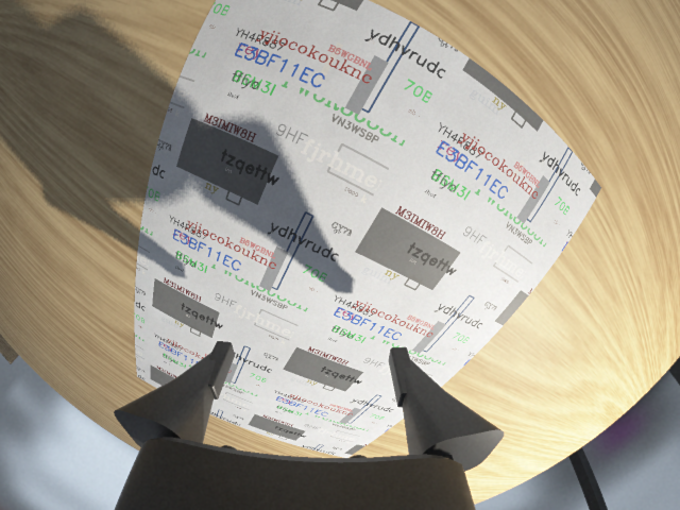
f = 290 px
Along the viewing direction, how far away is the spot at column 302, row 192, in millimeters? 118
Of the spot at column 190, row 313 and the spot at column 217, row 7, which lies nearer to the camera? spot at column 217, row 7
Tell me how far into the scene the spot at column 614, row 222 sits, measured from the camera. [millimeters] 114
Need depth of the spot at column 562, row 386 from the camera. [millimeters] 181
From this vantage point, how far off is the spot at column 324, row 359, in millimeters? 162
